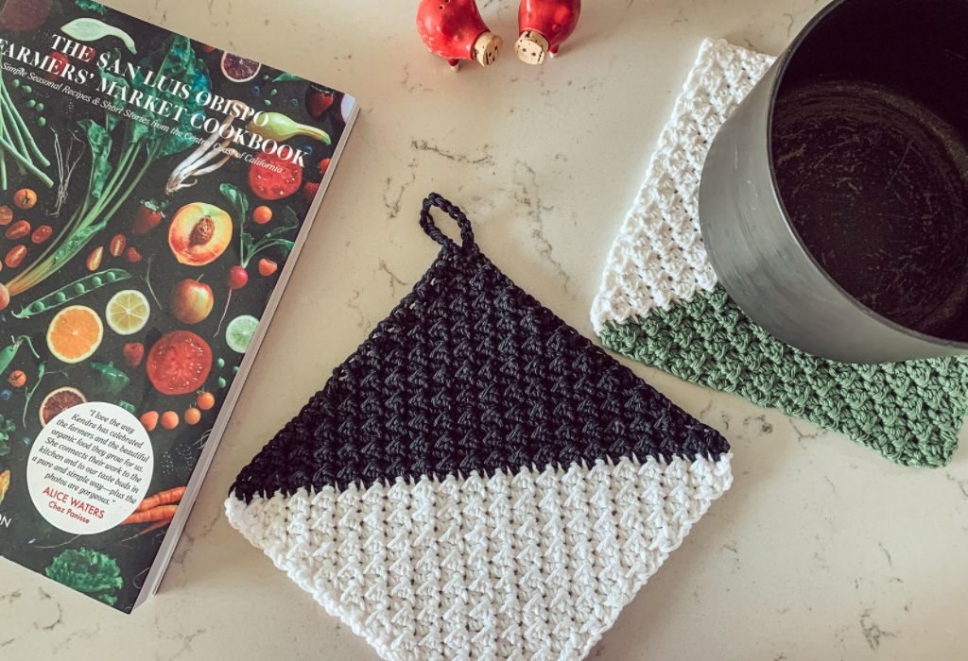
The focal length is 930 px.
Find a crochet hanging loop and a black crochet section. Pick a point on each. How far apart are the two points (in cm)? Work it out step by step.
Crochet hanging loop: at (451, 213), depth ~ 39.5 cm
Black crochet section: at (472, 390), depth ~ 38.7 cm
Gap across the image ~ 7.5 cm
Depth gap = 39.5 - 38.7 = 0.8 cm
Straight-line distance = sqrt(gap across the image**2 + depth gap**2) = sqrt(7.5**2 + 0.8**2) = 7.5 cm
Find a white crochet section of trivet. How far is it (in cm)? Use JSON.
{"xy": [673, 194], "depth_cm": 39.7}
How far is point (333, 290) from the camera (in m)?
0.399
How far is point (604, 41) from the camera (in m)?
0.412
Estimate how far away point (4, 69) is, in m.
0.395
